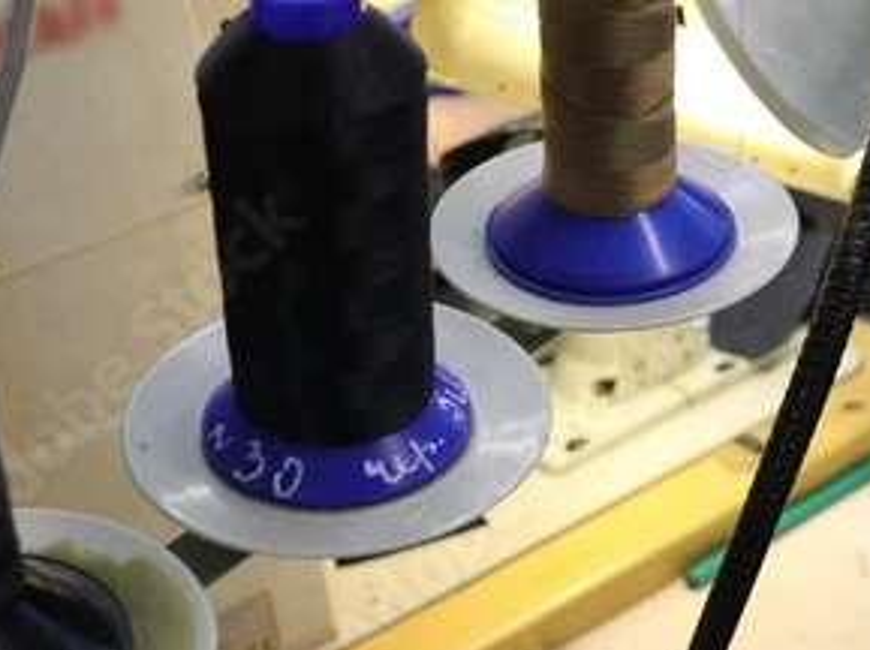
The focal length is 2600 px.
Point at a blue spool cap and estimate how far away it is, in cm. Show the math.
Pixel: (338, 461)
Edges: (209, 461), (468, 443)
Size in the image = sqrt((468 - 209)^2 + (461 - 443)^2) = 260 px
Real size ≈ 8.0 cm
Depth = focal length * real size / size in the image = 2600 * 8.0 / 260 = 80.0 cm
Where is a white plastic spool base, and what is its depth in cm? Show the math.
Pixel: (338, 528)
Edges: (130, 470), (546, 434)
Size in the image = sqrt((546 - 130)^2 + (470 - 434)^2) = 418 px
Real size ≈ 13.1 cm
Depth = focal length * real size / size in the image = 2600 * 13.1 / 418 = 81.5 cm
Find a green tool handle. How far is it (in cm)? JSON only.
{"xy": [793, 516], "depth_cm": 124.6}
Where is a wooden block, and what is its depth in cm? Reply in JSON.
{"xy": [576, 573], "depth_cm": 117.7}
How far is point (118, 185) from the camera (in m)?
0.989
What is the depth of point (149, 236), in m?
1.010
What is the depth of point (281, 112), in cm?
75.3
